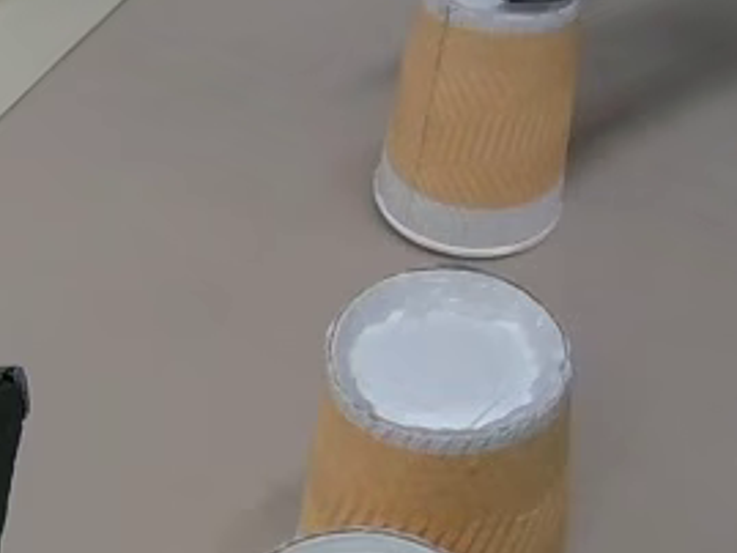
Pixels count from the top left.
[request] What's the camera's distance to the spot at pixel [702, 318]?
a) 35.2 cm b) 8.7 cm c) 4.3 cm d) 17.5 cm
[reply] a
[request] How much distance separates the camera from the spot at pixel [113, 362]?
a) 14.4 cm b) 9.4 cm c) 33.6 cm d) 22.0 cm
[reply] c
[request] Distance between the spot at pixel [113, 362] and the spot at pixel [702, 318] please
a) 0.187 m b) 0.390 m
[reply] a
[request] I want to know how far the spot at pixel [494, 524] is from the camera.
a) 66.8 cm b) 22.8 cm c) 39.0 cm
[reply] b
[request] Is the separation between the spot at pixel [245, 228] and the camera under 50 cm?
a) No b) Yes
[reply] b
